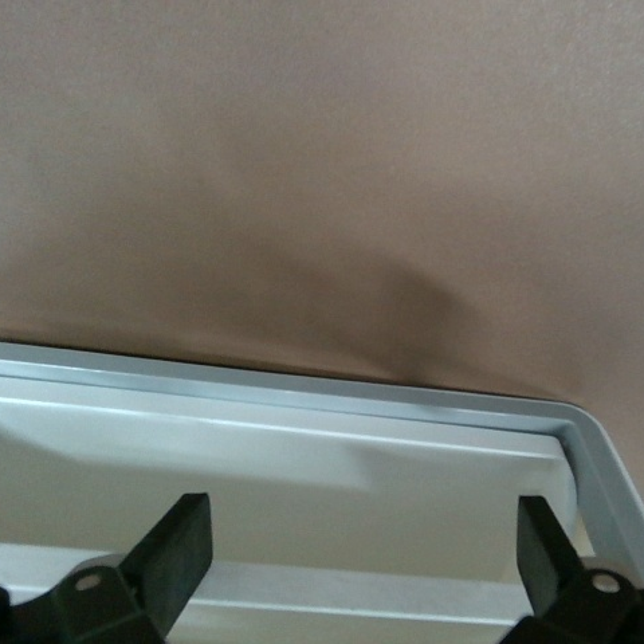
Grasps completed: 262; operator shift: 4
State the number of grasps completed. 262 grasps
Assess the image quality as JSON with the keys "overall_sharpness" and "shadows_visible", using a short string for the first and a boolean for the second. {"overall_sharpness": "slightly soft", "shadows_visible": true}
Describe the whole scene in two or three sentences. A white, plastic-looking object with a grey rim and a rounded corner fills the lower part of the view, against a plain brownish surface. Two dark gripper fingers reach in from the bottom edge, one at the left and one at the right. Soft shadows fall across the brownish surface and the white object.
Euclidean distance, fingertips → the point at (301, 476), in centimeters? No need to be exact. 5
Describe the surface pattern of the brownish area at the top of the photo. It is plain and unpatterned, with only soft, blurry shadows across it.
